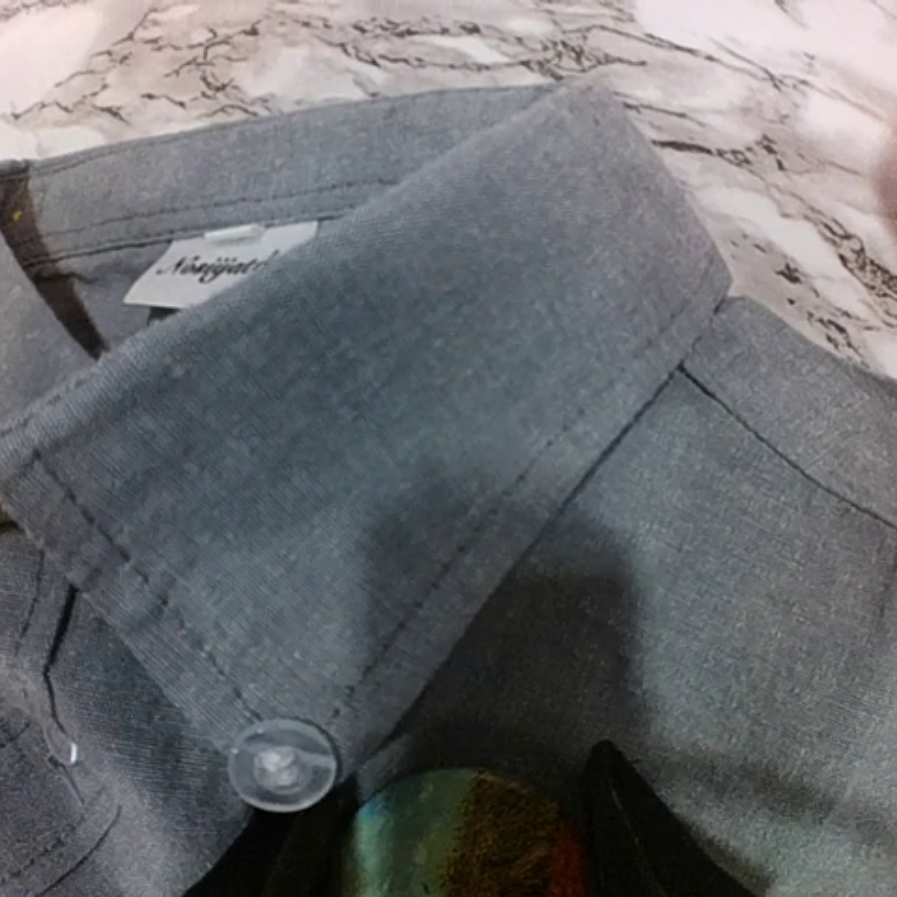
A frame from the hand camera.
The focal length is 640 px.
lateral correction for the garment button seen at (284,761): left: 2 centimetres
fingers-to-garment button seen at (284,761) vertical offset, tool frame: up: 3 centimetres
